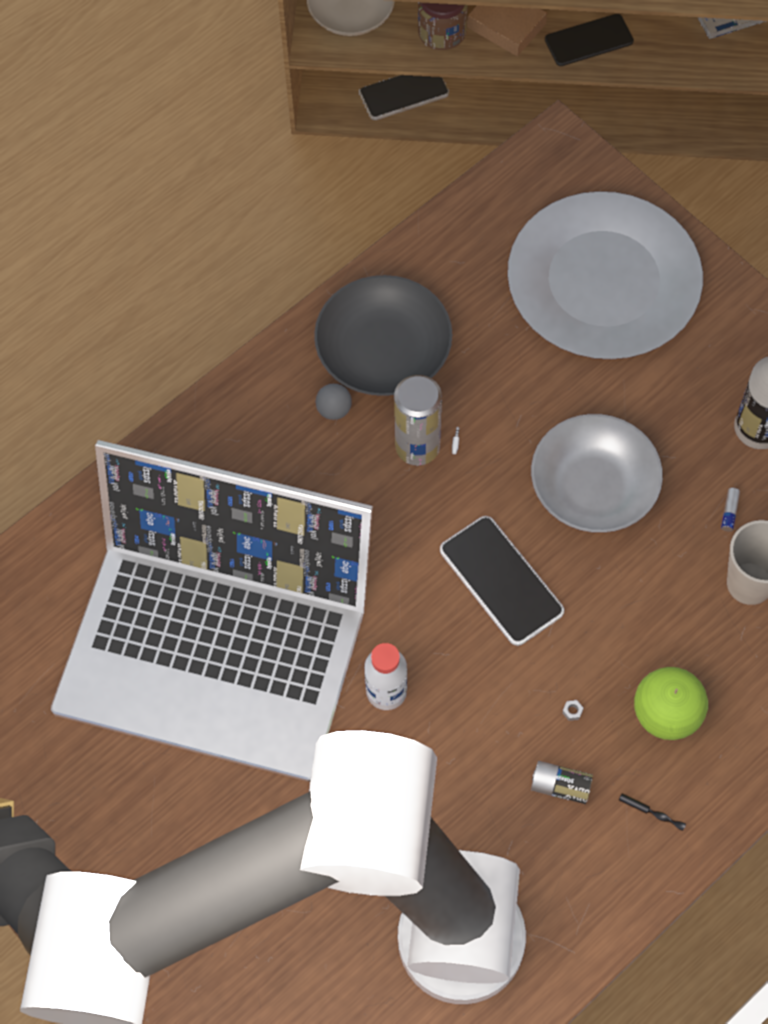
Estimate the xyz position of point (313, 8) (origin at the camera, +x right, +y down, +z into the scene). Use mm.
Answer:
(-119, -850, 3088)

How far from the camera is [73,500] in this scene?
2.147 meters

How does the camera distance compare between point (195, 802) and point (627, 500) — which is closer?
point (195, 802)

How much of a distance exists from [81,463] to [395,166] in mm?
773

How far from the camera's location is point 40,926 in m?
1.512

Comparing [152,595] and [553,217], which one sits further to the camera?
[553,217]

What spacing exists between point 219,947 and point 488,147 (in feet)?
5.721

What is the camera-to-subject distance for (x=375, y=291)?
223.7 cm

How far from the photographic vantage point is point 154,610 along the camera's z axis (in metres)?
2.076

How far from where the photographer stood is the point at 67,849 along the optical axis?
6.485ft

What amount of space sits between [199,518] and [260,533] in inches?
2.76

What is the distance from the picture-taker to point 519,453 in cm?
216.4

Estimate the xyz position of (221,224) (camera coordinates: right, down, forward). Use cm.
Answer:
(-28.2, -49.9, 317.4)

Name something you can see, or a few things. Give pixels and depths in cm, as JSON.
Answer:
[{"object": "phone", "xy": [501, 580], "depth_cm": 208.9}]

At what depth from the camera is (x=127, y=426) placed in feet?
9.894

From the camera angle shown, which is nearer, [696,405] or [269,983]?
[269,983]

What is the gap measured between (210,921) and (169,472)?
61.6 centimetres

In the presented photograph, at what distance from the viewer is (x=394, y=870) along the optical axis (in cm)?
143.9
